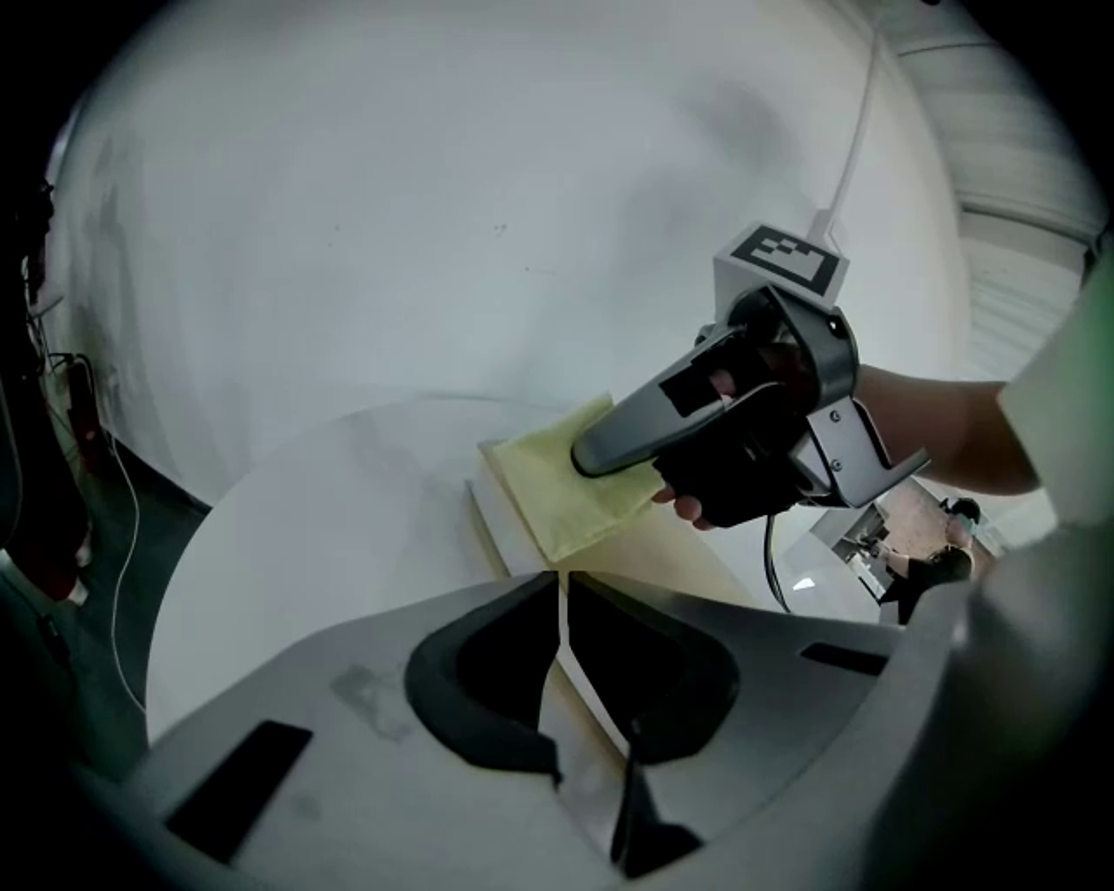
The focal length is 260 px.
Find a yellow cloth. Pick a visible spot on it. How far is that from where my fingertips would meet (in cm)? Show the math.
Where the fingertips would meet: at (578, 565), depth: about 11.0 cm
Yellow cloth: at (570, 512), depth: about 13.7 cm
Ahead = object depth - fingertip depth = 13.7 - 11.0 = 2.7 cm
Right of the fingertips: about -0.3 cm
Down from the fingertips: about -1.7 cm
Total distance = sqrt(ahead^2 + right^2 + down^2) = sqrt(2.7^2 + (-0.3)^2 + (-1.7)^2) = 3.2 cm
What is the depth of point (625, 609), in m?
0.070
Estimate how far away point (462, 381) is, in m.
0.403
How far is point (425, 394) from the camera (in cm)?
40.4
